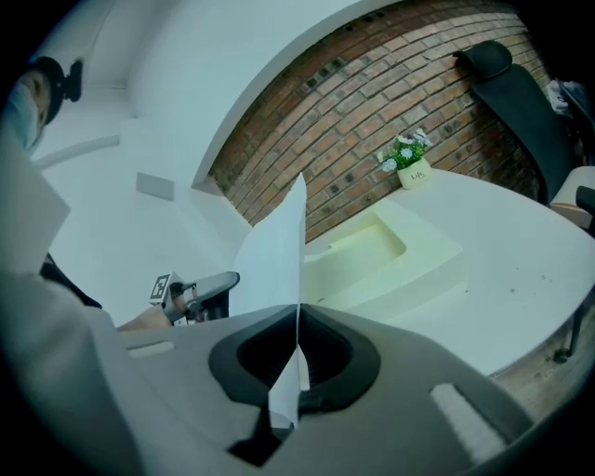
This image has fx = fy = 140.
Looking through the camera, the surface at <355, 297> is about 17.7 cm away.
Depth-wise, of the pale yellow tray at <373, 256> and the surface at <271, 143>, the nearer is the pale yellow tray at <373, 256>.
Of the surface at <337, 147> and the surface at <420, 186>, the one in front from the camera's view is the surface at <420, 186>.
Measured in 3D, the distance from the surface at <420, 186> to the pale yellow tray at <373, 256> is 31.5 cm.
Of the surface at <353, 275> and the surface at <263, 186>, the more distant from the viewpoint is the surface at <263, 186>.
